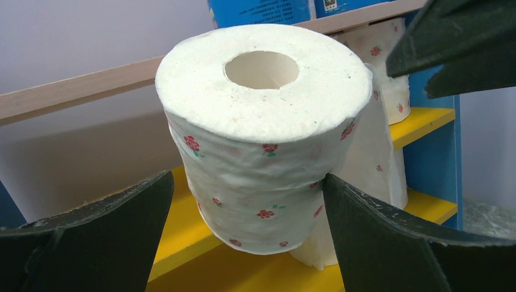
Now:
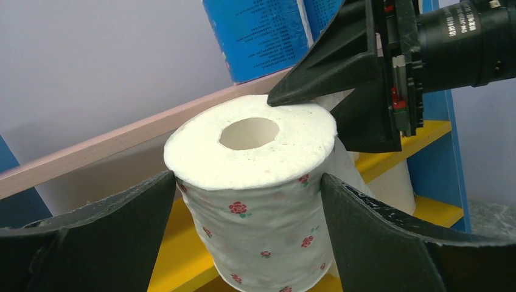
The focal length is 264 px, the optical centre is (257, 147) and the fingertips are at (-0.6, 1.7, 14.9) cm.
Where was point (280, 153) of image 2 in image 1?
[267, 106]
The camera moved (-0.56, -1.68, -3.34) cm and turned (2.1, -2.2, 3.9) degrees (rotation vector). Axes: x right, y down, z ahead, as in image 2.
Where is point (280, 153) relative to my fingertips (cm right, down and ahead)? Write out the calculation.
Same point in image 1: (267, 106)
Lens distortion: small
With the camera's turn undone = (267, 106) rotated by (-2.1, 2.2, -3.9) degrees = (275, 115)
Shift in y = 115 - 153 = -38 px
Pixels from centre = 115 - 147 = -32 px
Depth = (focal length * move down - pixels from centre * move ahead) / shift = (264 * (-1.68) - (-32) * (-3.34)) / (-38) = (-443.52 - 106.88) / (-38) = -550.4 / (-38) = 14.5 cm
Right of the camera = (x - centre x) * depth / focal length = (280 - 257) * 14.5 / 264 = 1.3 cm
Down from the camera = (y - centre y) * depth / focal length = (153 - 147) * 14.5 / 264 = 0.3 cm
From the fingertips = (right, down, depth) - fingertips = (1.3, 0.3, 14.5) - (-0.6, 1.7, 14.9) = (1.9, -1.4, -0.4) cm
Between the fingers? maybe
